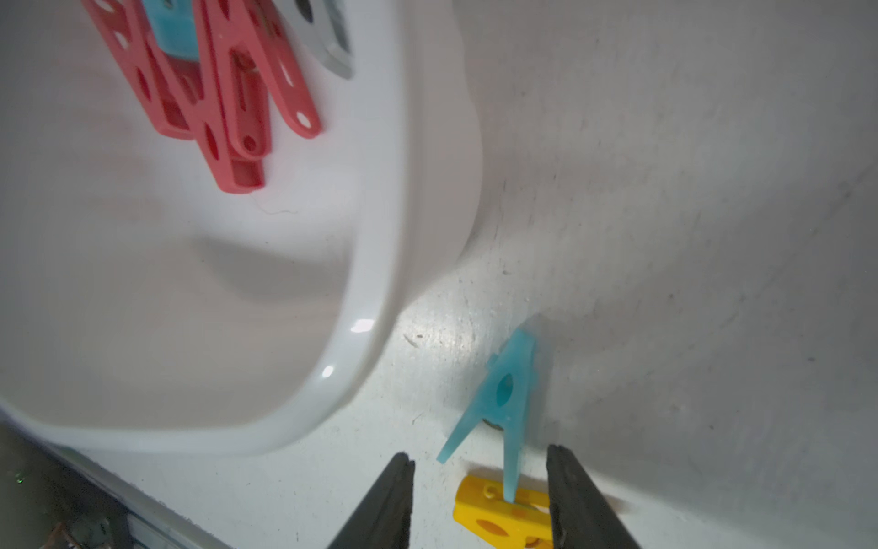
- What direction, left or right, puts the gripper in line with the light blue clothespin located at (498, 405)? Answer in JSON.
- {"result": "right"}
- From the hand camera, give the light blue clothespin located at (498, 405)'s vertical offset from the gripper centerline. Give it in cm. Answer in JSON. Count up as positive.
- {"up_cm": 1.6}
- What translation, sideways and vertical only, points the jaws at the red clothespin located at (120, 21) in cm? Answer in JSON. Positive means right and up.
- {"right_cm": -11.4, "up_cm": 11.4}
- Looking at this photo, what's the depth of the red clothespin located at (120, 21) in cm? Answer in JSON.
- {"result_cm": 10.2}
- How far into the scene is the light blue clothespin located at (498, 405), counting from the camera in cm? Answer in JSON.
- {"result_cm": 9.1}
